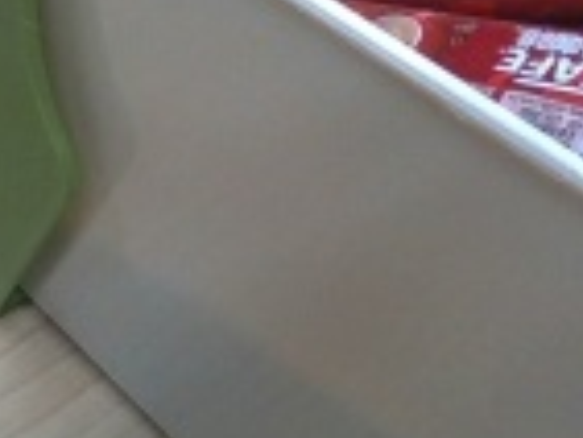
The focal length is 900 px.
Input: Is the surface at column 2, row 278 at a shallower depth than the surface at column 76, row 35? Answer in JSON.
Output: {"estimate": false}
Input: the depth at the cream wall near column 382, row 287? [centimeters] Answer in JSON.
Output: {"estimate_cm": 9.8}
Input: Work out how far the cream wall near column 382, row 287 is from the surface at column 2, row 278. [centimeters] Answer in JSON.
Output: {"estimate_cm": 10.7}
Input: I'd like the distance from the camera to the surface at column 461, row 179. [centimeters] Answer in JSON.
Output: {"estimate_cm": 8.4}
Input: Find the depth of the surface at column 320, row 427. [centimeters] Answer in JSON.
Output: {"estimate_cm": 12.9}
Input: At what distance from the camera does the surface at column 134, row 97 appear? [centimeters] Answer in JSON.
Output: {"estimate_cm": 12.7}
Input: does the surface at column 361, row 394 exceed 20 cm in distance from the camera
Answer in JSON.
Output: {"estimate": false}
